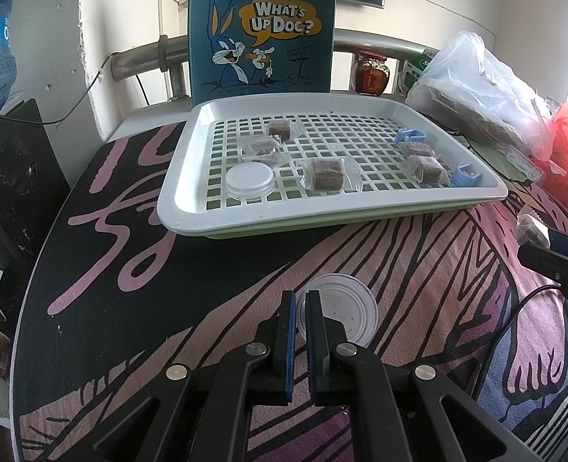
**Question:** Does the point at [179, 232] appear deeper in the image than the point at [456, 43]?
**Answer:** No.

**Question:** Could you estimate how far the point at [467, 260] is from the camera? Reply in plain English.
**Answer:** The camera sees the point at [467, 260] at a depth of 16.6 cm.

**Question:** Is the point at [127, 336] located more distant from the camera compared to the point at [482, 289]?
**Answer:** No.

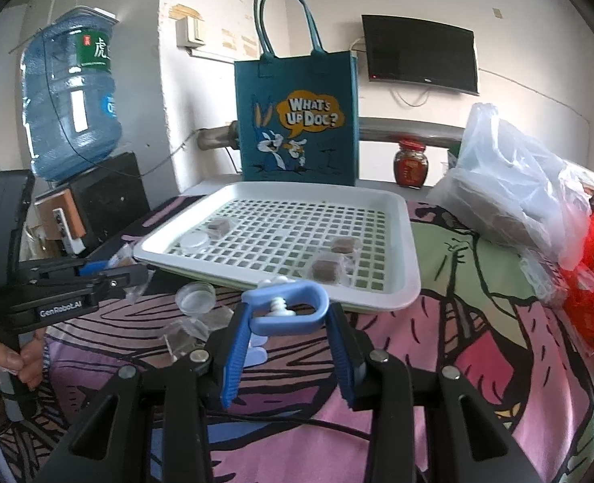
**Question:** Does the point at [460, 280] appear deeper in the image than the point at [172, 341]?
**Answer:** Yes.

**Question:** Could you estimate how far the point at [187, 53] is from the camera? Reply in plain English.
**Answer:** The camera sees the point at [187, 53] at a depth of 47.5 cm.

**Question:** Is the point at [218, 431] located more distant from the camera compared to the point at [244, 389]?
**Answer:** No.

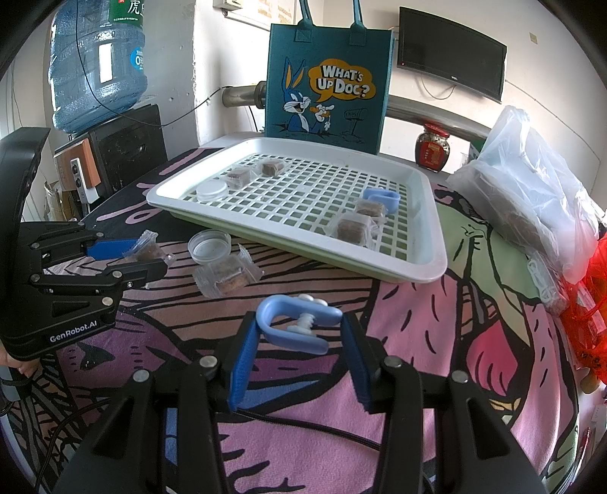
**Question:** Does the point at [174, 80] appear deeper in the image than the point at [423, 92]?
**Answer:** No.

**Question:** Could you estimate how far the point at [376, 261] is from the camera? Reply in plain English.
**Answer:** The camera sees the point at [376, 261] at a depth of 15.6 cm.

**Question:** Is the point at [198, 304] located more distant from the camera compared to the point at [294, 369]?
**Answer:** Yes.

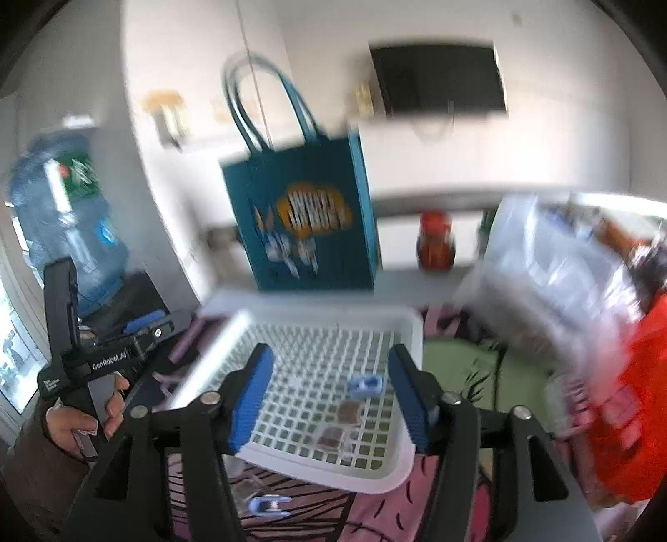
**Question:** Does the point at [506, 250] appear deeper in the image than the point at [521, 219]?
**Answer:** Yes.

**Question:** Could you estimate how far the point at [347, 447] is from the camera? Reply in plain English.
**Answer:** The camera sees the point at [347, 447] at a depth of 22.0 cm.

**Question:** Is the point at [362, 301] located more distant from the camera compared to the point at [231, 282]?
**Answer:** No.

